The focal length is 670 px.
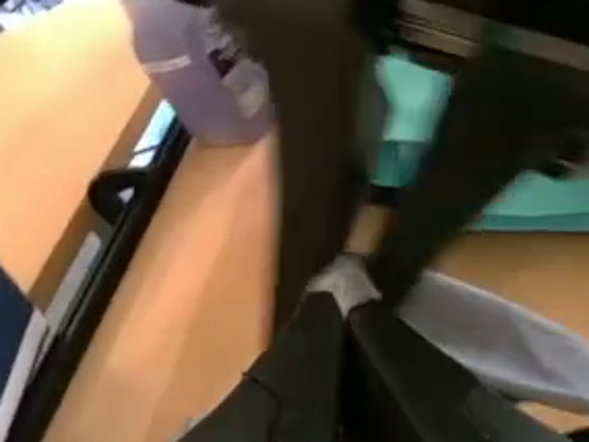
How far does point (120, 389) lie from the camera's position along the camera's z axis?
18.81 inches

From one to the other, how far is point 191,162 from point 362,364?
1.913 feet

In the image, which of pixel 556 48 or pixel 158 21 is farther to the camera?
pixel 158 21

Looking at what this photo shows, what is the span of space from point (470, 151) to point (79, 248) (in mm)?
575

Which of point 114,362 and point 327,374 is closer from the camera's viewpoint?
point 327,374

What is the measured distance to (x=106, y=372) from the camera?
1.634 ft

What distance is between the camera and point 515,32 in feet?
0.37

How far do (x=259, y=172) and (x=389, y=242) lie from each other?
1.526ft

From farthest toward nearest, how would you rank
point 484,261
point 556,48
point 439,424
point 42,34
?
point 42,34 > point 484,261 > point 556,48 > point 439,424

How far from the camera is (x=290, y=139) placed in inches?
5.02

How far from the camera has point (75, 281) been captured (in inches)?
23.91

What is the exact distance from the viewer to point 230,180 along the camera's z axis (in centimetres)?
59.8

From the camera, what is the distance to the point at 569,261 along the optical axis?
14.90 inches

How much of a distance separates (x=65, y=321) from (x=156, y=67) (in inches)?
9.05

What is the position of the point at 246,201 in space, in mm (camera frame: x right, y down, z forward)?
(-41, -17, 563)

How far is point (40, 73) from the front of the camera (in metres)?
1.01

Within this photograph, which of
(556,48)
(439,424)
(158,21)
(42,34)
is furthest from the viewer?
(42,34)

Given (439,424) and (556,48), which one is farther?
(556,48)

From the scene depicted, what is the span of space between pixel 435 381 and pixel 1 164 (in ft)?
2.78

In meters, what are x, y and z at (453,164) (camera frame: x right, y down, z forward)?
(0.028, -0.010, 0.119)

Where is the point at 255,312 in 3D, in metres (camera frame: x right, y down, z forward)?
(-0.028, 0.064, 0.467)

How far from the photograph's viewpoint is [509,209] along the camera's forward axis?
0.39 meters

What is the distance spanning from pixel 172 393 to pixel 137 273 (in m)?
0.15
